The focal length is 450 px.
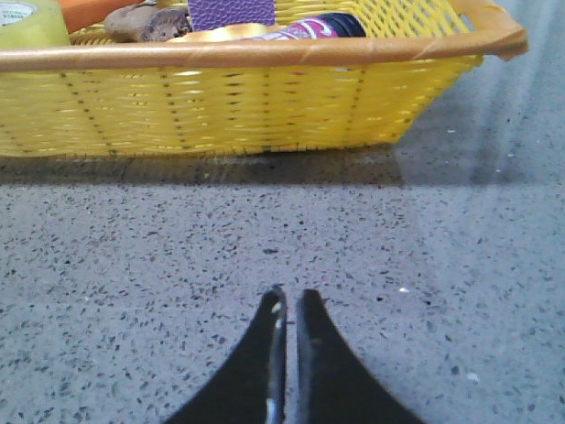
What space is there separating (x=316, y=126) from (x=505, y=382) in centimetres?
12.8

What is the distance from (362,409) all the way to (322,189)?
0.546 feet

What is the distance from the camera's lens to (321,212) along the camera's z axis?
214 mm

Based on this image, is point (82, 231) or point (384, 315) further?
point (82, 231)

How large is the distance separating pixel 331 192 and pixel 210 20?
0.17m

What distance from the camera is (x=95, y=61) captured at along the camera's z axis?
174 mm

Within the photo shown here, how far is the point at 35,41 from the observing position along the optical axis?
26.9 centimetres

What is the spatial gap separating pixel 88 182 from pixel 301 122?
4.63 inches

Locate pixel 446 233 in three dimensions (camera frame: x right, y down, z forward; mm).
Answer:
(73, 10, 200)

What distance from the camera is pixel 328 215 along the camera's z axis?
212 millimetres

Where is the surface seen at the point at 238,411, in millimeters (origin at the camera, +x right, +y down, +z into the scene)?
(-6, 29, 68)

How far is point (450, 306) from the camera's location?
0.556ft

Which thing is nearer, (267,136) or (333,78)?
(333,78)

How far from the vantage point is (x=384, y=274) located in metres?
0.18

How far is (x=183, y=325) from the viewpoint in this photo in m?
0.17

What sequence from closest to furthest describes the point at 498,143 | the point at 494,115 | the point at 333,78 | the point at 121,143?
the point at 333,78 < the point at 121,143 < the point at 498,143 < the point at 494,115

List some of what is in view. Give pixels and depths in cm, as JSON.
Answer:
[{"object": "yellow basket", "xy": [265, 100], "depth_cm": 19.3}]

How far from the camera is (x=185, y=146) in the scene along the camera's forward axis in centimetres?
23.0
